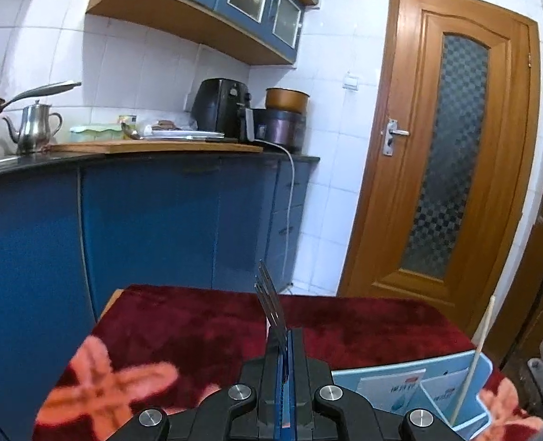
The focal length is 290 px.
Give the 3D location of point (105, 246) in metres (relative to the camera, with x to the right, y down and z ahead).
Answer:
(-0.377, 0.046, 0.573)

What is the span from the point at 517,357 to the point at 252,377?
2.328 feet

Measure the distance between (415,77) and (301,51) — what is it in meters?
0.665

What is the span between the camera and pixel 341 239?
156.3 centimetres

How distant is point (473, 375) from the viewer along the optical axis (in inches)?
6.93

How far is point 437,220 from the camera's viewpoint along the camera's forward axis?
125.4 centimetres

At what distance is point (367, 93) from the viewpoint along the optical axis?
4.417 ft

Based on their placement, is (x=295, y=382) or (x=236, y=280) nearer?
(x=295, y=382)

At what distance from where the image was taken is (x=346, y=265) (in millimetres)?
1510

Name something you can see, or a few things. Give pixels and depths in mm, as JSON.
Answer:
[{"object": "metal fork", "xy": [269, 303], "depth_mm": 111}, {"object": "blue kitchen counter", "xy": [117, 221], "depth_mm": 591}, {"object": "wooden door", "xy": [448, 165], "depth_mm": 1184}, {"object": "wooden chopstick", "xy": [478, 351], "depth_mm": 178}]

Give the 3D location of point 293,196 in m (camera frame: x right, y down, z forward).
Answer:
(0.111, -0.121, 1.444)

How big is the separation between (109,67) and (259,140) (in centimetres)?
77.6

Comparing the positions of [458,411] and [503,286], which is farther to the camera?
[503,286]

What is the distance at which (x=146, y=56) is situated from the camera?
3.274 feet

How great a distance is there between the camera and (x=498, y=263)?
1.130 meters

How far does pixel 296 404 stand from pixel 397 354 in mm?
329

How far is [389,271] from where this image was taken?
4.547 feet

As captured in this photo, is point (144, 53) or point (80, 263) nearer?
point (80, 263)
